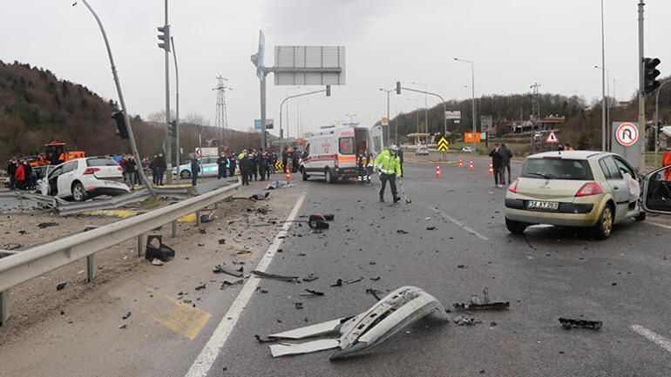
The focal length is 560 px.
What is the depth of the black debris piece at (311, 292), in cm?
616.8
